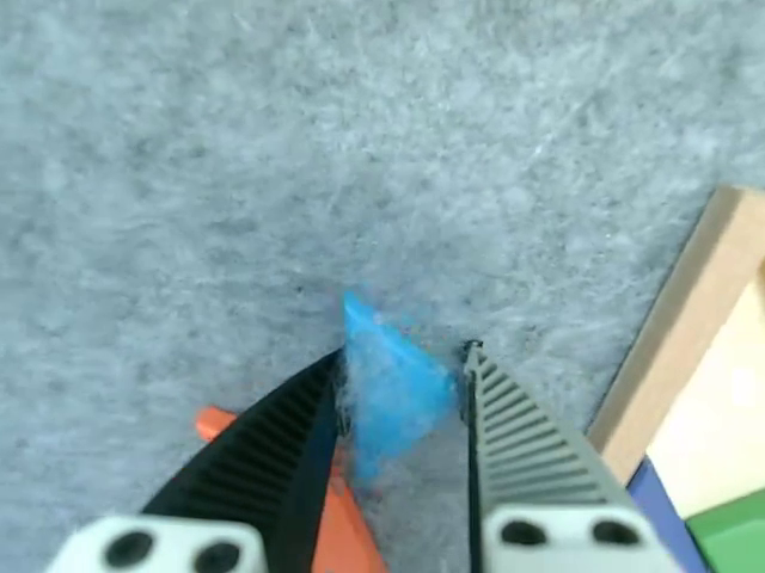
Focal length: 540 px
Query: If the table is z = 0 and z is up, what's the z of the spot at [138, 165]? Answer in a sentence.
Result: The spot at [138, 165] is 0 in above the table.
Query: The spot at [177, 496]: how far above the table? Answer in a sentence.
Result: Relative to the table, the height of the spot at [177, 496] is 2 in.
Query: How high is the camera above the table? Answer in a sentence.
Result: The camera is 4 in above the table.
